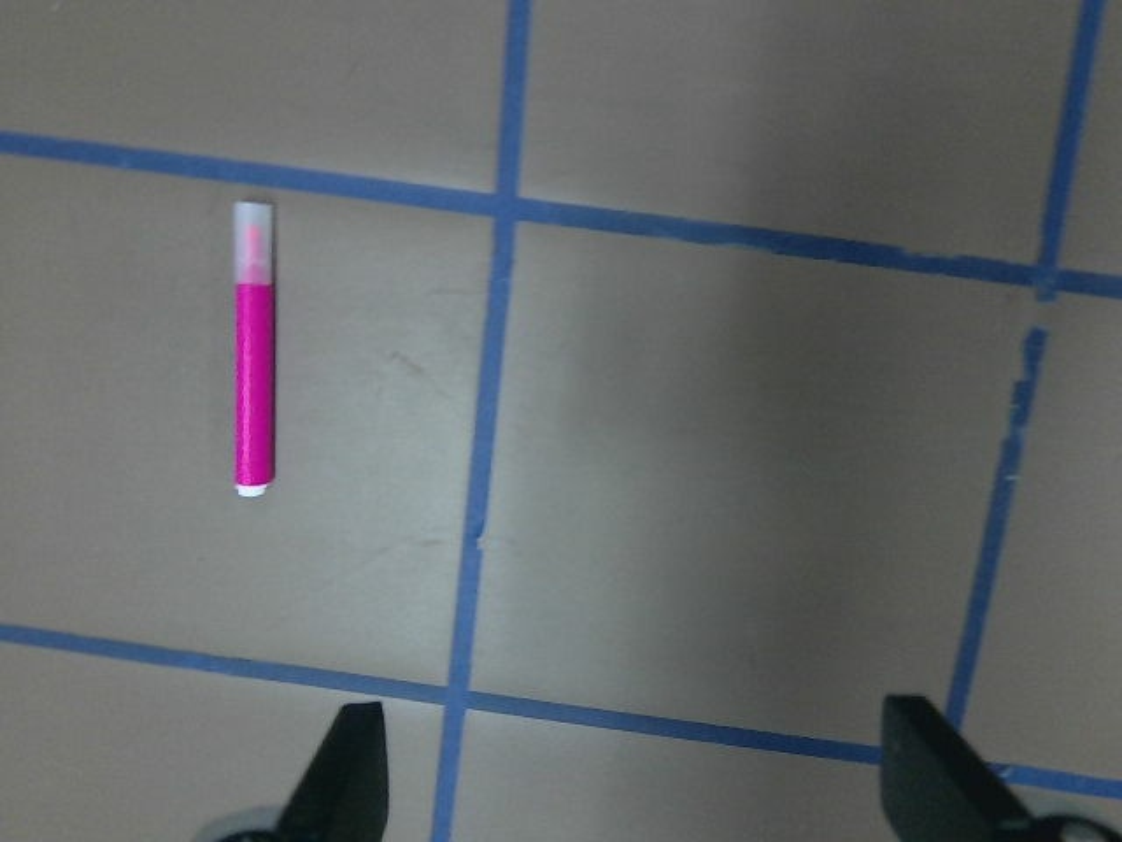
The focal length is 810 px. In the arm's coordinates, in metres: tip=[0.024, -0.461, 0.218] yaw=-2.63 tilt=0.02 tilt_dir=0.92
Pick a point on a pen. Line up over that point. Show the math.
Pen: pixel (255, 351)
Spot straight below the gripper: (602, 489)
Offset right in the picture ~ -0.156 m
Offset up in the picture ~ 0.068 m
Picture right, in the arm's axes = (cos(yaw), sin(yaw)) = (cos(-2.63), sin(-2.63)) = (-0.872, -0.490)
Picture up, in the arm's axes = (-sin(yaw), cos(yaw)) = (0.490, -0.872)
Move = offset right * picture right + offset up * picture up = -0.156 * (-0.872, -0.490) + 0.068 * (0.490, -0.872) = (0.169, 0.017) m
Goal = tip + move = (0.024, -0.461) + (0.169, 0.017) = (0.193, -0.444) m
Length of the move = sqrt(0.169**2 + 0.017**2) = 0.170 m
Lined up before the move (within 0.02 m)? 0.170 >= 0.02, so no
